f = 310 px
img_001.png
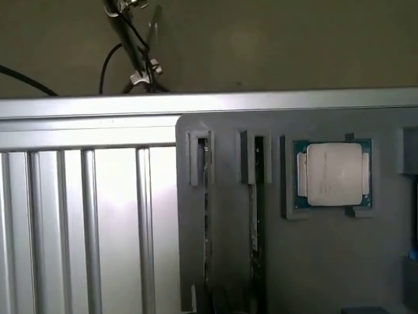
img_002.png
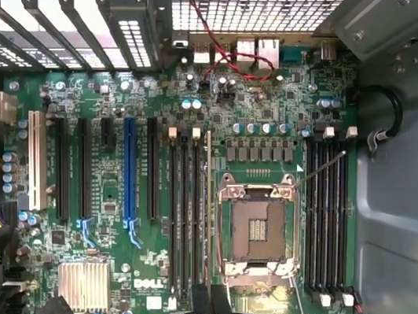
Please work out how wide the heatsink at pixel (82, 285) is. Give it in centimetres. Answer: approximately 4.6 centimeters
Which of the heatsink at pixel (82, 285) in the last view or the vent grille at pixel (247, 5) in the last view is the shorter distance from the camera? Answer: the vent grille
